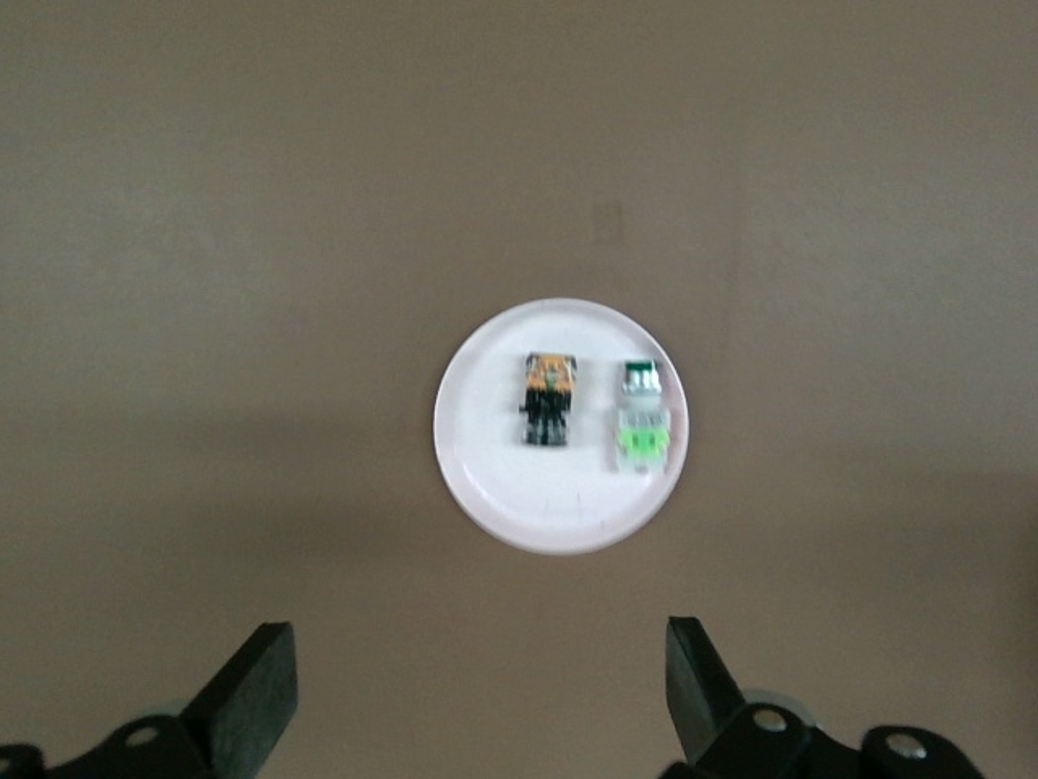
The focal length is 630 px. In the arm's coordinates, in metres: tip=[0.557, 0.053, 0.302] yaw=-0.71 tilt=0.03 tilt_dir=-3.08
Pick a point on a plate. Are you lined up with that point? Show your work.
Plate: pixel (487, 471)
Going straight down, the gripper lands at: (518, 436)
Offset right in the picture: about -0.025 m
Offset up in the picture: about -0.026 m
Picture right, in the arm's axes = (cos(yaw), sin(yaw)) = (cos(-0.71), sin(-0.71)) = (0.758, -0.652)
Picture up, in the arm's axes = (-sin(yaw), cos(yaw)) = (0.652, 0.758)
Move = offset right * picture right + offset up * picture up = -0.025 * (0.758, -0.652) + (-0.026) * (0.652, 0.758) = (-0.036, -0.003) m
Target = tip + move = (0.557, 0.053) + (-0.036, -0.003) = (0.521, 0.050) m
Length of the move = sqrt((-0.036)^2 + (-0.003)^2) = 0.036 m
Lined up (within 0.02 m)? 0.036 >= 0.02, so no
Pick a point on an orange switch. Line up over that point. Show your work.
Orange switch: pixel (547, 400)
Going straight down, the gripper lands at: (518, 436)
Offset right in the picture: about 0.021 m
Offset up in the picture: about 0.029 m
Picture right, in the arm's axes = (cos(yaw), sin(yaw)) = (cos(-0.71), sin(-0.71)) = (0.758, -0.652)
Picture up, in the arm's axes = (-sin(yaw), cos(yaw)) = (0.652, 0.758)
Move = offset right * picture right + offset up * picture up = 0.021 * (0.758, -0.652) + 0.029 * (0.652, 0.758) = (0.035, 0.008) m
Target = tip + move = (0.557, 0.053) + (0.035, 0.008) = (0.592, 0.061) m
Length of the move = sqrt(0.035^2 + 0.008^2) = 0.036 m
Lined up to begin with (within 0.02 m)? 0.036 >= 0.02, so no
